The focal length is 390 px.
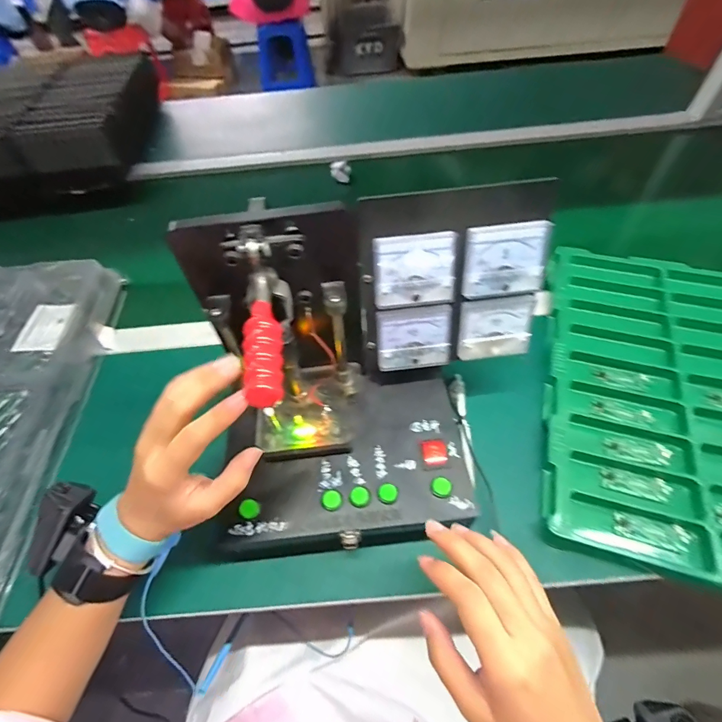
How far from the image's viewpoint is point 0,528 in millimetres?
348

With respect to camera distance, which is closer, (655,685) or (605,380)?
(605,380)

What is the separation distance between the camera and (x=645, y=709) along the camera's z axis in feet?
0.797

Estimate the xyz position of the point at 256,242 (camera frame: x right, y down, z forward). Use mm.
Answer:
(-60, -67, 221)

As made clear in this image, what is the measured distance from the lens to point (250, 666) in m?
0.446

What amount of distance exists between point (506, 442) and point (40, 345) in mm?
555

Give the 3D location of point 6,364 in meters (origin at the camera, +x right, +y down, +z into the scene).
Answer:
(-0.423, 0.005, 0.451)

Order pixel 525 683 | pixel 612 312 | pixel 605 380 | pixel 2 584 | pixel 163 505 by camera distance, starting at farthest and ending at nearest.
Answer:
pixel 612 312
pixel 605 380
pixel 2 584
pixel 163 505
pixel 525 683

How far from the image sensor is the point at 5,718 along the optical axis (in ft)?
0.783

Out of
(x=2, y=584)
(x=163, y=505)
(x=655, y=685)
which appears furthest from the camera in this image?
(x=655, y=685)

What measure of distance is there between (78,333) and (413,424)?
0.436 metres

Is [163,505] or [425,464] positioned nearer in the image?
[163,505]

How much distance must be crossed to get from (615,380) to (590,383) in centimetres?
2.9

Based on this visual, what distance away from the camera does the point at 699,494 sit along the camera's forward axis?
1.171 ft

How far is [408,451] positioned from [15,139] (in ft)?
2.814

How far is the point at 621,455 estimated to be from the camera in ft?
1.263

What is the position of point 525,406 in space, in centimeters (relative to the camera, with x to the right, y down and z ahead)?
(18.1, 5.1, 43.1)

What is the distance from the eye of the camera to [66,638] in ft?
0.852

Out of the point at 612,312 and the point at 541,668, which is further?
the point at 612,312

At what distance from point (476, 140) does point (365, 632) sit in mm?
846

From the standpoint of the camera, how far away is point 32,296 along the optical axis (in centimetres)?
51.5

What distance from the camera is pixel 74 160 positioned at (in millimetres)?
710

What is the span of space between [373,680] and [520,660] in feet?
1.088
